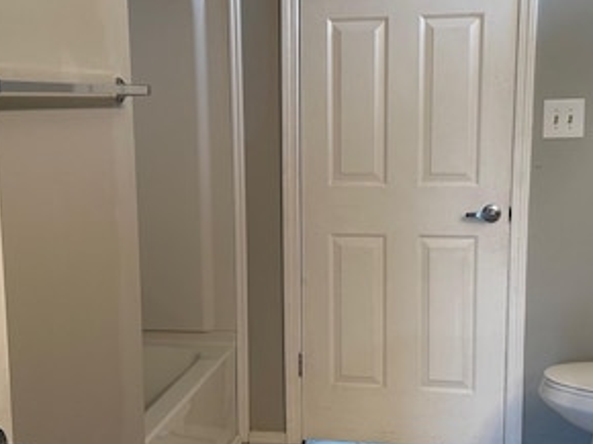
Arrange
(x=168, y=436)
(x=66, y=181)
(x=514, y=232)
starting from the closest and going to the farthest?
1. (x=66, y=181)
2. (x=168, y=436)
3. (x=514, y=232)

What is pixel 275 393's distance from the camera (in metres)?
3.39

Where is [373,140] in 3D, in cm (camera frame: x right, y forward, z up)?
(28, 317, 29)

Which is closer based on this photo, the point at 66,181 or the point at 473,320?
the point at 66,181

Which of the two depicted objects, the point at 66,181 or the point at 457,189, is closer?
the point at 66,181

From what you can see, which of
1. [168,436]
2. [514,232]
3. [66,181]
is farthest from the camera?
[514,232]

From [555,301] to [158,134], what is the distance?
5.19ft

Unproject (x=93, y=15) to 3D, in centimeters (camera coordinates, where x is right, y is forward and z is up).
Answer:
(-37, 163, 38)

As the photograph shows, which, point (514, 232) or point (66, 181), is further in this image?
point (514, 232)

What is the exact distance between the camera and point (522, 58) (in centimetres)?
302

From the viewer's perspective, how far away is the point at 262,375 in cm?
339

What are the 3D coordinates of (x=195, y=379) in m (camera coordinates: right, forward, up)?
(-0.35, 3.01, -0.54)

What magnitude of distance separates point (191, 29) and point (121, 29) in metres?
1.51

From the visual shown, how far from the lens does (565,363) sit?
3091mm

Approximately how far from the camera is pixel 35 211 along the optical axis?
1.43 m

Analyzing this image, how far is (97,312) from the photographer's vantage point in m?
1.64

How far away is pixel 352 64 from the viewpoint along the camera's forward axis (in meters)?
3.14

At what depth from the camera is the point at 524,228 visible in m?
3.10

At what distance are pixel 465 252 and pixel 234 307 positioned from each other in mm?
895

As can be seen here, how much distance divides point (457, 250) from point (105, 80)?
1801mm

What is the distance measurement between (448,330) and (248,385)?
803mm

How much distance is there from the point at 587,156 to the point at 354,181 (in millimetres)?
812

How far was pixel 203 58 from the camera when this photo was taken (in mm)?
3253
